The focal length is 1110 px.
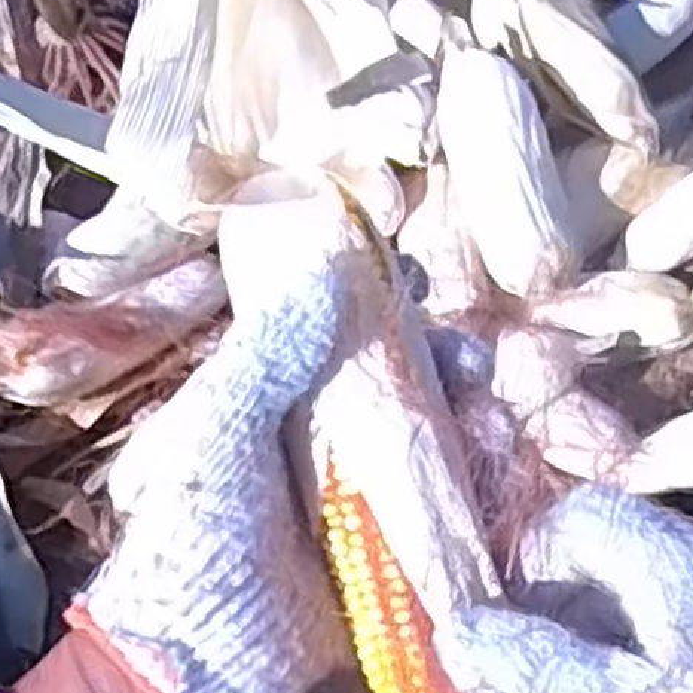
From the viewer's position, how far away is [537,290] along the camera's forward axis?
786 millimetres

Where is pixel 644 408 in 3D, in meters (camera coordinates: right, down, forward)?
(0.226, 0.047, 0.836)

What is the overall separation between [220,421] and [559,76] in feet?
2.09

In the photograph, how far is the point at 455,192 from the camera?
831mm

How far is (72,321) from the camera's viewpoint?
30.34 inches

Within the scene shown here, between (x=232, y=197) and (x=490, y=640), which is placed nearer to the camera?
(x=490, y=640)

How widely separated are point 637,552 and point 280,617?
0.324 ft

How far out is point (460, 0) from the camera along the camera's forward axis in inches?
37.91

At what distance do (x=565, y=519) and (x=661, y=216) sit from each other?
57.1 centimetres

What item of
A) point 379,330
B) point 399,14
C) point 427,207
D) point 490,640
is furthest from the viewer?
point 399,14

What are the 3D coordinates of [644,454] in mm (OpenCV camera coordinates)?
(203, 73, 752)

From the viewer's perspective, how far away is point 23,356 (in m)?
0.77

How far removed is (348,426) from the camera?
1.039 ft

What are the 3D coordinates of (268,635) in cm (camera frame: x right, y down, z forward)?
(-2.1, 7.9, 30.8)

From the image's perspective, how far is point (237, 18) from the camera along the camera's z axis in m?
0.31

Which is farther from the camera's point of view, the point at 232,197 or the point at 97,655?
the point at 232,197

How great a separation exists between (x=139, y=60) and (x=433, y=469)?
13.9 cm

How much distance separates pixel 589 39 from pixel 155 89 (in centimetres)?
65.2

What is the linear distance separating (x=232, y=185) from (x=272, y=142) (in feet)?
0.06

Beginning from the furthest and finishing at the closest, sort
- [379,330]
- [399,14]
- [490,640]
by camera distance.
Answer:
[399,14], [379,330], [490,640]

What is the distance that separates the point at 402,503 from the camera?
31.3cm

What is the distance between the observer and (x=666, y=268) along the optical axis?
2.722 feet

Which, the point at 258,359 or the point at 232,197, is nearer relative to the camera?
the point at 258,359
